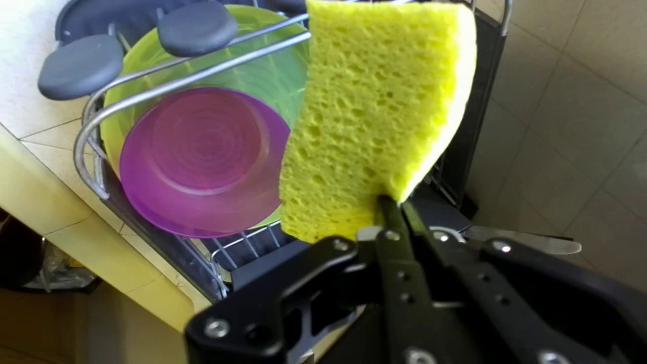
Is the drying rack located at (197, 29) further back in the scene than the yellow sponge located at (374, 106)?
Answer: yes
How far away does the purple bowl located at (202, 151) sit from the point where this was shot in cm?
Answer: around 30cm
How far apart are the yellow sponge located at (374, 106) and the drying rack located at (197, 29) in real space, point to point in cm?
Answer: around 10cm
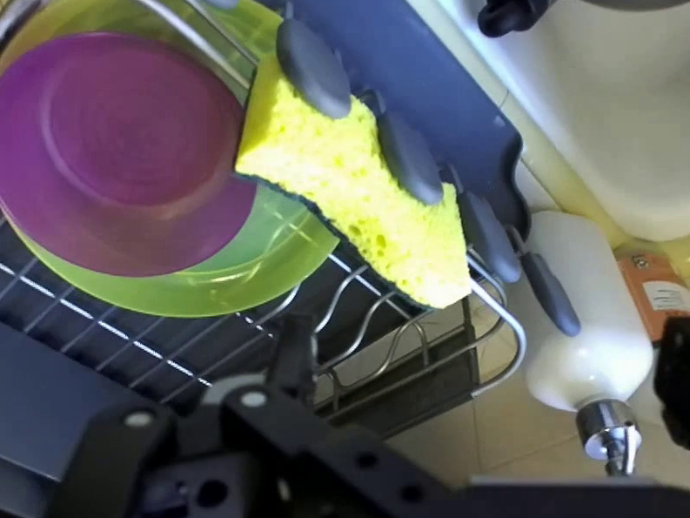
Is the tines located at (411, 161) further back in the scene than the bowls located at (112, 151)?
Answer: no
How far away does the rack located at (103, 323) sit from the point where this was shot in cm?
Answer: around 48cm
How far apart are the sponge located at (361, 191) and the rack located at (103, 323) in real space, point to point in cm?
Answer: around 30cm
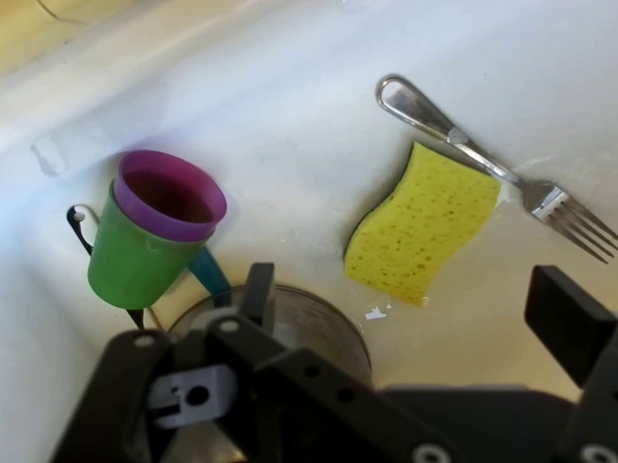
Is the white sink located at (280, 123) further back in the scene than pixel (208, 293)?
Answer: no
How far away does the yellow sponge located at (423, 224) sit from the point where this was shot in cm?
Answer: around 35cm
How far apart are the yellow sponge located at (423, 224) and the fork located at (478, 154) in real space, point to point in cm?
Answer: around 6cm
